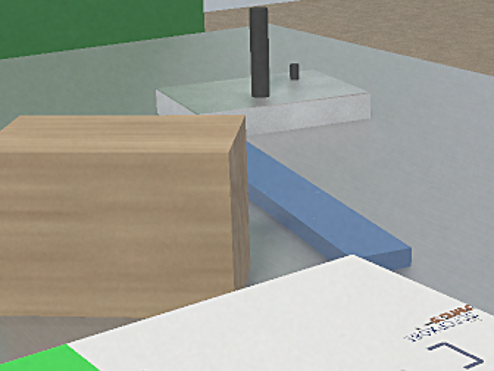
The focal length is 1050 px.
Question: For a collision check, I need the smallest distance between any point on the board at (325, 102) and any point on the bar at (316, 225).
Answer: Approximately 0.022 metres

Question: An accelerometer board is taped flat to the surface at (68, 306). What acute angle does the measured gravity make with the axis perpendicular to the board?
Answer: Approximately 90°

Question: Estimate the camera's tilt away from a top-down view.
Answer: Approximately 72°

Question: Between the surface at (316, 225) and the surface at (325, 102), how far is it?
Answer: Approximately 0.158 metres

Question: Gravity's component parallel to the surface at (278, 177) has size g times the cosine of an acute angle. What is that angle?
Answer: Approximately 90°

